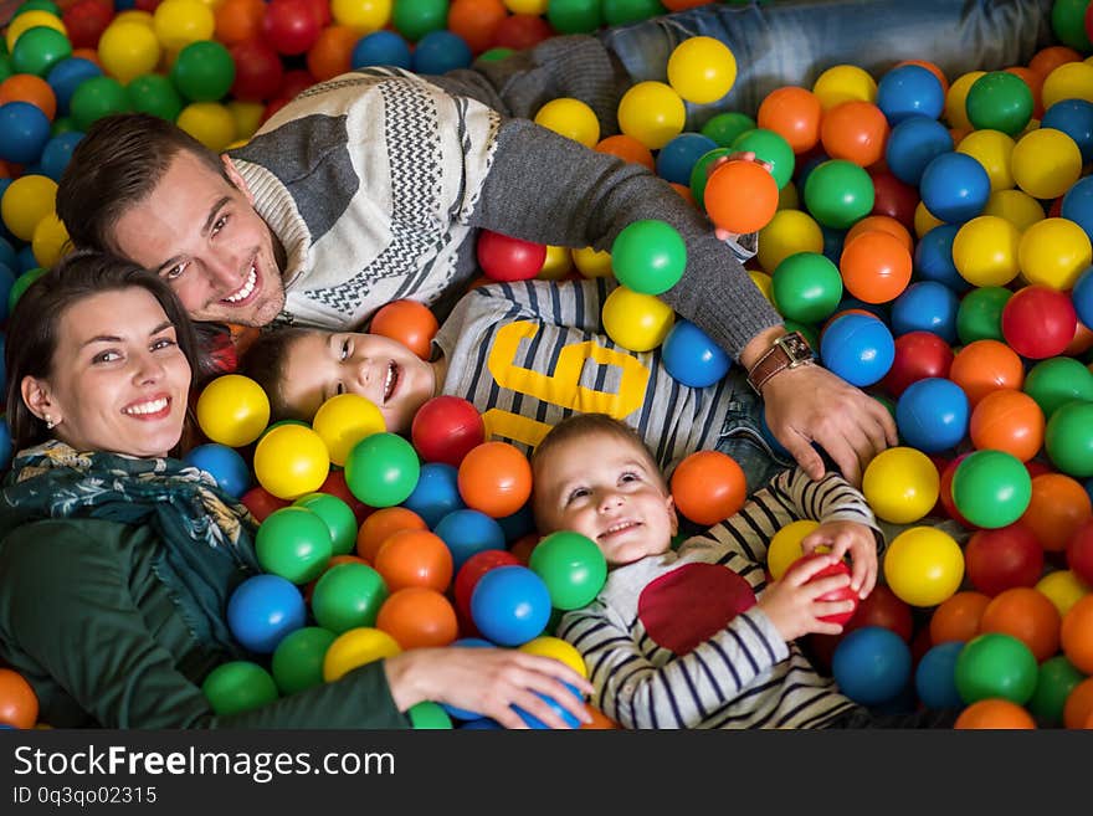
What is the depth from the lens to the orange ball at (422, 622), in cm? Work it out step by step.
Edge pixels: (376, 621), (458, 621)
True size across the view ≈ 10.1 cm
Size in the image = 458 - 376 = 82 px
Focal length ≈ 1320 px
Distance = focal length * true size / size in the image = 1320 * 10.1 / 82 = 162.6 cm
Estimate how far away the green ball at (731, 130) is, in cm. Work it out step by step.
Edge pixels: (714, 142), (747, 114)
True size across the view ≈ 8.0 cm
Size in the image = sqrt((747 - 714)^2 + (142 - 114)^2) = 43 px
Distance = focal length * true size / size in the image = 1320 * 8.0 / 43 = 245.6 cm
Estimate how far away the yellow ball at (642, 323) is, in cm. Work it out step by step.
Edge pixels: (602, 307), (670, 329)
True size across the view ≈ 11.2 cm
Size in the image = sqrt((670 - 602)^2 + (329 - 307)^2) = 71 px
Distance = focal length * true size / size in the image = 1320 * 11.2 / 71 = 208.2 cm
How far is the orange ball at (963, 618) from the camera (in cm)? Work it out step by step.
Edge pixels: (931, 644), (989, 598)
True size across the view ≈ 9.1 cm
Size in the image = sqrt((989 - 931)^2 + (644 - 598)^2) = 74 px
Distance = focal length * true size / size in the image = 1320 * 9.1 / 74 = 162.3 cm
